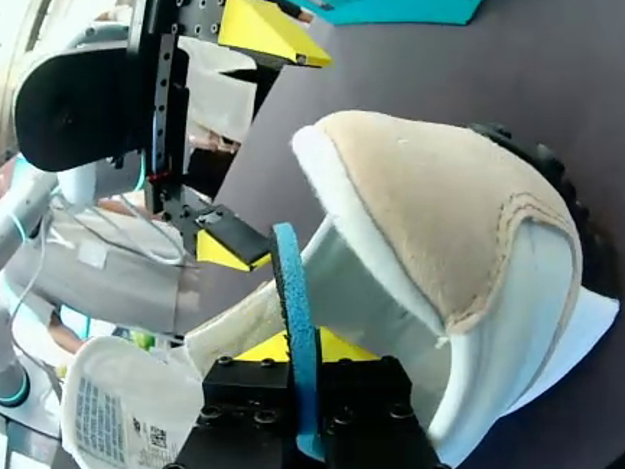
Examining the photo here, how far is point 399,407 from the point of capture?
2.70 inches

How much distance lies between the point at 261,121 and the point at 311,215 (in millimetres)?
440

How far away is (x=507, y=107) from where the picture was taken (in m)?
0.142

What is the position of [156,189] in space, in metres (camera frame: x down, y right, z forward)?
(-0.026, -0.094, 0.165)

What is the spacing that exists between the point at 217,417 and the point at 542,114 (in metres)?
0.193

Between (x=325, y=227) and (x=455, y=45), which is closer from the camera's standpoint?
(x=325, y=227)

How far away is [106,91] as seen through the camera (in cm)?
12.3

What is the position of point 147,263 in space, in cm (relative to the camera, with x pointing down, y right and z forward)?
(9.9, -52.9, 87.6)

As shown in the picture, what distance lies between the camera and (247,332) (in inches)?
4.62

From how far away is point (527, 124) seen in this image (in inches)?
5.03

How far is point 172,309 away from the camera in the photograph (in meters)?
0.906

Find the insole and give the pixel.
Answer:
[287,282]

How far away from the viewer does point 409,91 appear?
0.228 meters

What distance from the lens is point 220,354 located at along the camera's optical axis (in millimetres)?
114

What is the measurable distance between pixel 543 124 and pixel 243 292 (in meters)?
0.405

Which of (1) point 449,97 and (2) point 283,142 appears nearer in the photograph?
(1) point 449,97

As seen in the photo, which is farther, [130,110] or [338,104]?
[338,104]

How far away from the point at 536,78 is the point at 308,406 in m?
0.196
